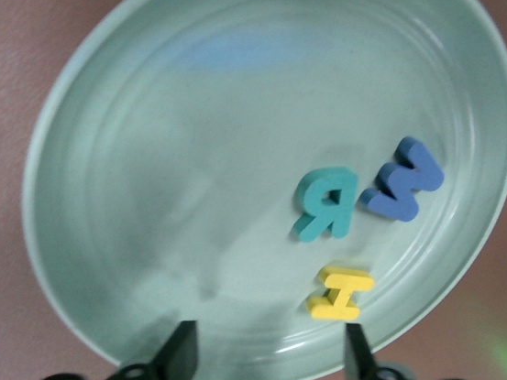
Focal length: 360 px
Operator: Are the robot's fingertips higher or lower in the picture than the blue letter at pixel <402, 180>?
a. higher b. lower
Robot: b
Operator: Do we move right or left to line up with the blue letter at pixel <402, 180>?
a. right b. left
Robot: a
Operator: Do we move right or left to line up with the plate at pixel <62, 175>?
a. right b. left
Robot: b
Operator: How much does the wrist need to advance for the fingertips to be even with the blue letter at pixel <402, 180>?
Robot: 0.9cm.
